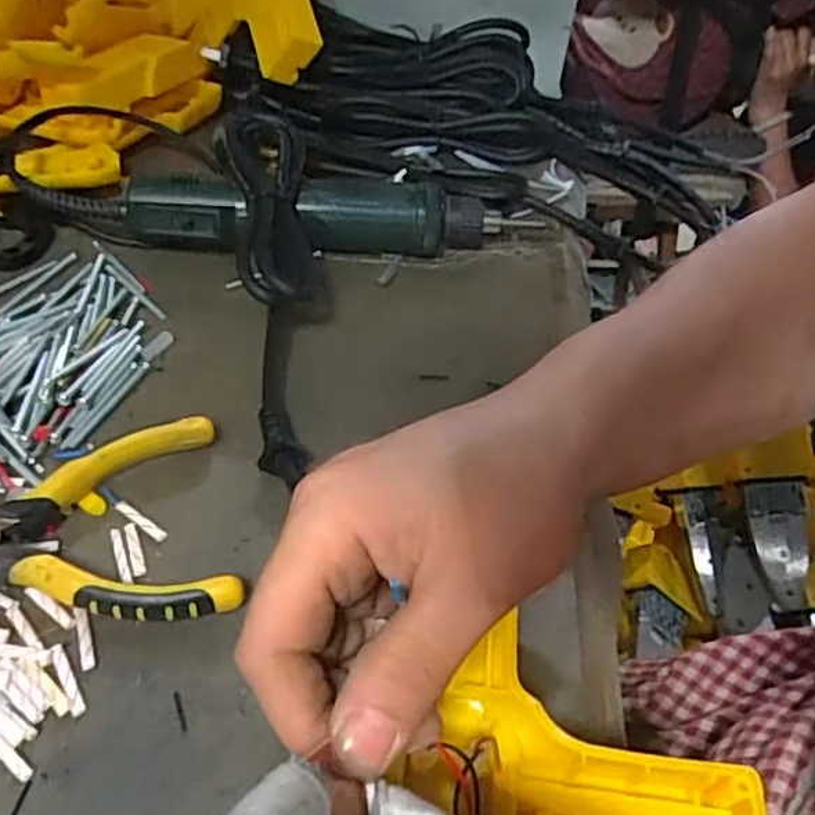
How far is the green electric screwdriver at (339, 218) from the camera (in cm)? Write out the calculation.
Edge pixels: (124, 207), (507, 223)
True span across the view ≈ 23.0 cm
Span in pixels = √((507 - 124)² + (223 - 207)²) = 383 px
Focal length ≈ 770 px
Distance = focal length · true span / span in pixels = 770 · 23.0 / 383 = 46.2 cm
